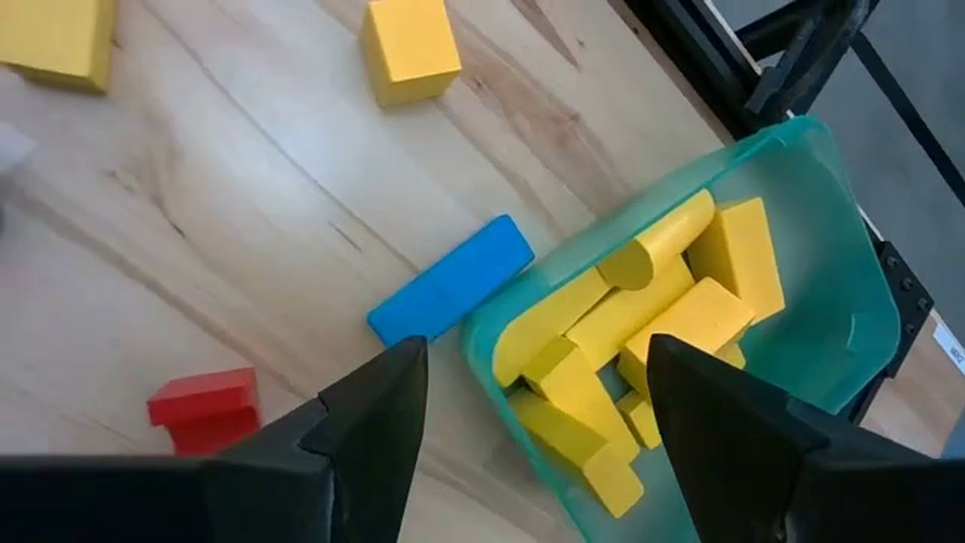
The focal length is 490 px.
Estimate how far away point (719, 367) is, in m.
0.09
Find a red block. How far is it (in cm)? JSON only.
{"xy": [205, 404], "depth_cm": 16.5}
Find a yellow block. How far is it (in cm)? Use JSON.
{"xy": [631, 266], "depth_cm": 21.3}
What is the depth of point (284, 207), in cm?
19.7
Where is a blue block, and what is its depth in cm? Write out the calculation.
Position in the image: (424, 309)
Opposite edges: (383, 340), (522, 236)
Size in the image = sqrt((522 - 383)**2 + (340 - 236)**2) = 174 px
Physical size ~ 7.5 cm
Distance = focal length * physical size / size in the image = 490 * 7.5 / 174 = 21.1 cm
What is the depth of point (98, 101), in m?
0.17
